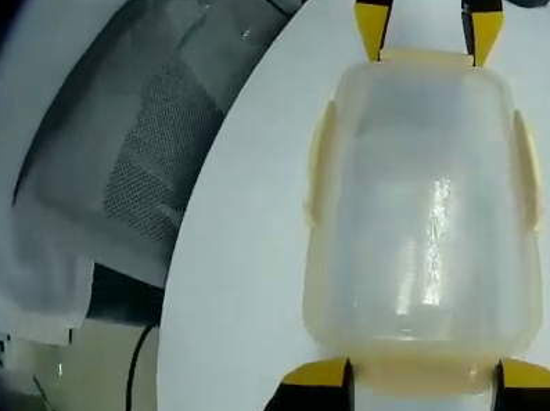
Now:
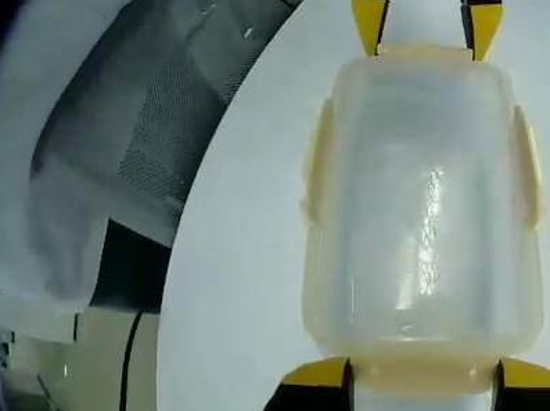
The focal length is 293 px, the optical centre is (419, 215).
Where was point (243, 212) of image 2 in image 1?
[240, 236]
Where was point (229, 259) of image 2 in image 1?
[228, 285]
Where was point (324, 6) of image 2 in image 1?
[326, 11]
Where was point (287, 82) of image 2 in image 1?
[284, 94]
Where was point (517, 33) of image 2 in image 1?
[522, 44]
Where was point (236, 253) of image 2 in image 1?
[235, 279]
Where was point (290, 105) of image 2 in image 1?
[287, 121]
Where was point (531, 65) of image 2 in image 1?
[536, 80]
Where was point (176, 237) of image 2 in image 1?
[173, 259]
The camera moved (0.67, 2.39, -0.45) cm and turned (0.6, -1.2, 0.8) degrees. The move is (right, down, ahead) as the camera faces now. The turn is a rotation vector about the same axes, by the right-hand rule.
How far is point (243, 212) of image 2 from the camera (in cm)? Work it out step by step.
In image 1: (240, 236)
Lens distortion: too large to triangulate
Estimated depth ≈ 21.4 cm
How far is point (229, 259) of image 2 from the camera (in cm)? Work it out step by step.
In image 1: (228, 285)
Lens distortion: too large to triangulate
Estimated depth ≈ 19.8 cm
